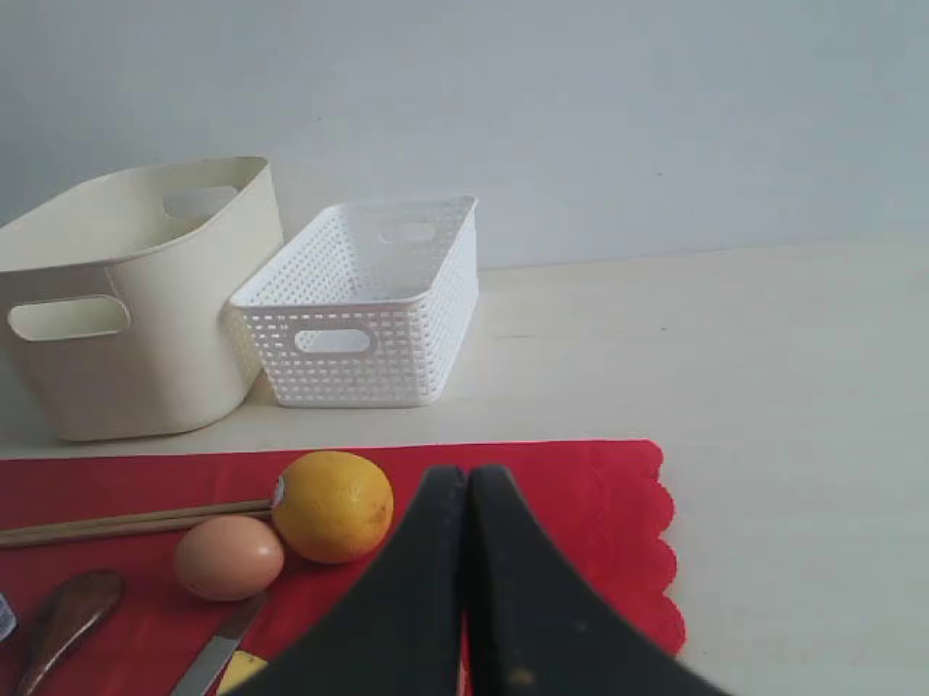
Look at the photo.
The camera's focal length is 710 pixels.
how far to the cloth seen at (610, 500) from the fingertips
(Unit: mm)
Answer: It's 290 mm.
Do we move right or left to line up with the lemon seen at (334, 505)?
Answer: For the lemon seen at (334, 505), it's left.
From the fingertips, how far forward (along the gripper axis) is the lemon seen at (334, 505), in mm?
Answer: 202 mm ahead.
